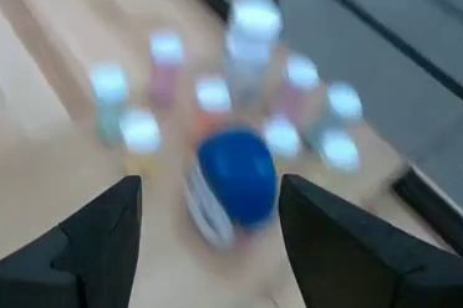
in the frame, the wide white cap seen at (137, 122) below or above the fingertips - above
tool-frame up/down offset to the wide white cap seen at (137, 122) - 4 cm down
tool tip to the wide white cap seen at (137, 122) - 18 cm
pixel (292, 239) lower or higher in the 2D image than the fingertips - lower
